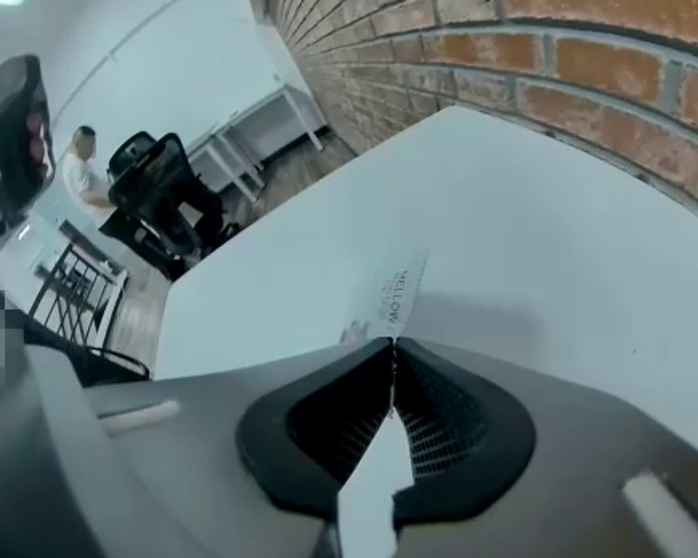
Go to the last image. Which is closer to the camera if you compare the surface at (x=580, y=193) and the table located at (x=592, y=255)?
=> Should be the table located at (x=592, y=255).
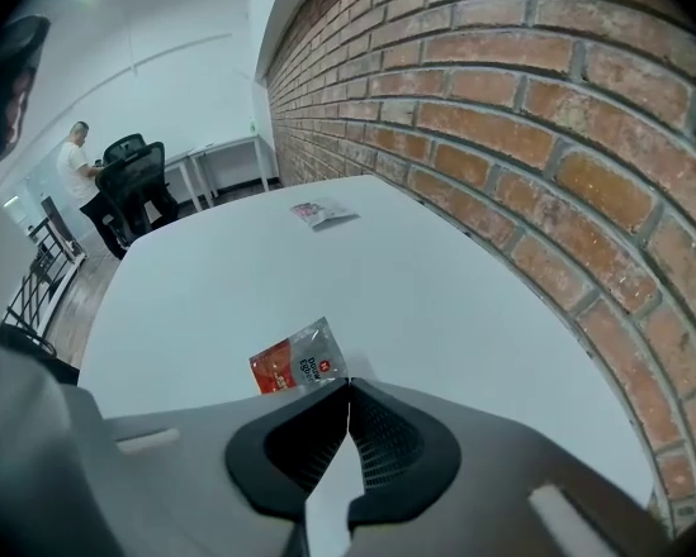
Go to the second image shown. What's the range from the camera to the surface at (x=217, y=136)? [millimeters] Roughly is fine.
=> Around 1788 mm.
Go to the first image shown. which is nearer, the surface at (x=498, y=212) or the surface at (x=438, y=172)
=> That would be the surface at (x=498, y=212).
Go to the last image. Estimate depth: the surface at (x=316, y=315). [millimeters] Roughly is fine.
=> Around 178 mm.
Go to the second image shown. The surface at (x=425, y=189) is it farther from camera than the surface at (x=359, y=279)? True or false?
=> true
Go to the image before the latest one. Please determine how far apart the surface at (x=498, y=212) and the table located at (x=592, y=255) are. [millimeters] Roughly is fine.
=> They're about 89 mm apart.
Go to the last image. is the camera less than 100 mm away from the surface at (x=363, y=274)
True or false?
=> false
